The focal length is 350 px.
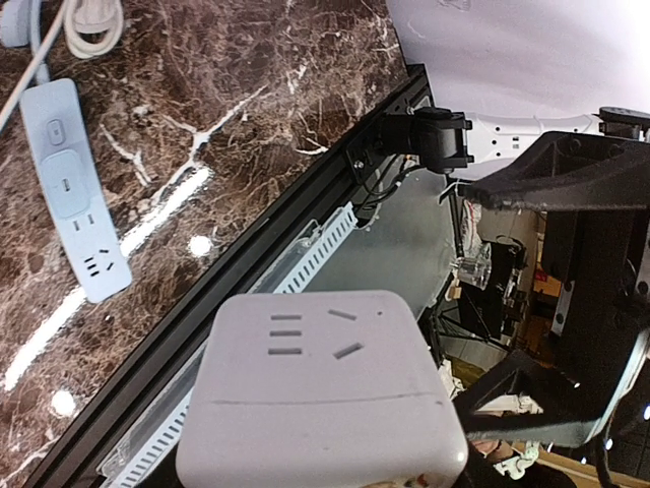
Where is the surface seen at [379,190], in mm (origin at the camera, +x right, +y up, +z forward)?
(101, 88, 552)

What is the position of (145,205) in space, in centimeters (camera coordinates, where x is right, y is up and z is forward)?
(-15.3, 3.5, 28.6)

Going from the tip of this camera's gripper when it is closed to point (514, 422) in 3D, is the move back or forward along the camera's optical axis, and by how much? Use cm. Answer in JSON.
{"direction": "forward", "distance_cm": 2.8}

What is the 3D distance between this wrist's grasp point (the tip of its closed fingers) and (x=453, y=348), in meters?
3.746

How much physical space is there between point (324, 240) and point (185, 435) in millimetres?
426

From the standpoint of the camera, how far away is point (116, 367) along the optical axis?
285 millimetres

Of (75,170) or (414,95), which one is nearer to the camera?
(75,170)

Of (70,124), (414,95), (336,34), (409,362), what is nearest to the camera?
(409,362)

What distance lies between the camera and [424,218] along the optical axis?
704 millimetres

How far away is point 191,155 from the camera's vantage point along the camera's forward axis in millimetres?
309

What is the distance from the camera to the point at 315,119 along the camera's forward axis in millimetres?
421

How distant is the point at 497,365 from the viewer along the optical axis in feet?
0.522

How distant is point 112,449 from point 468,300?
3.181m

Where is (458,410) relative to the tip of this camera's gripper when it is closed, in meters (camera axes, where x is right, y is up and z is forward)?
(0.060, -0.019, 0.041)

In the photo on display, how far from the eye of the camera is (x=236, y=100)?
33.1cm

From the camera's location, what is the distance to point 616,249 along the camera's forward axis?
11.2cm

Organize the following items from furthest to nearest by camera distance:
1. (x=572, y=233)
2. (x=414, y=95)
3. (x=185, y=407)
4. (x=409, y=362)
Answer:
(x=414, y=95), (x=185, y=407), (x=572, y=233), (x=409, y=362)

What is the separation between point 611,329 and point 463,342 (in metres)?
3.688

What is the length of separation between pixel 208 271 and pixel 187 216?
65 millimetres

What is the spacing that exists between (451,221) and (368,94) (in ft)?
1.520

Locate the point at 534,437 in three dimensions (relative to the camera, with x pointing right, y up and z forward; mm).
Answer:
(96, -84, 116)

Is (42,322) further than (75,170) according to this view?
Yes

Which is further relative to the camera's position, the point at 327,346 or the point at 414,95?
the point at 414,95

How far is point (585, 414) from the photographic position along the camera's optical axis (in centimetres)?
11.5

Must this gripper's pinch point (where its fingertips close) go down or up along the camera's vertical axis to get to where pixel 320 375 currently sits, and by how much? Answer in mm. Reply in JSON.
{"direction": "up", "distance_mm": 27}

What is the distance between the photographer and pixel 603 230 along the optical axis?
0.119 m

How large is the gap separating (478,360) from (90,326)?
13.141 ft
